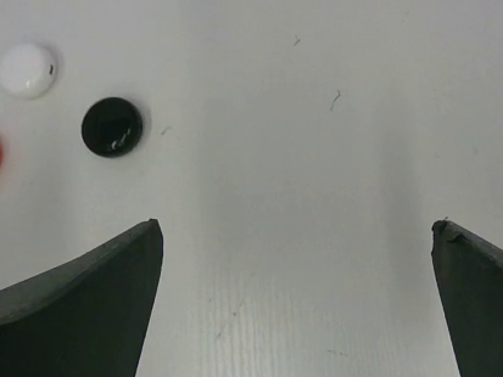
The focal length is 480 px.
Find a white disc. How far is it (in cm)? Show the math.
Pixel: (27, 71)
Edges: (0, 65), (55, 77)
Size in the image = √((55 - 0)² + (77 - 65)²) = 56 px
Real size ≈ 4.9 cm
Depth = focal length × real size / size in the image = 480 × 4.9 / 56 = 42.0 cm
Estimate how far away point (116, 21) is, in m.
0.41
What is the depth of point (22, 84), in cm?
39.0
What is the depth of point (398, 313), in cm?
31.1
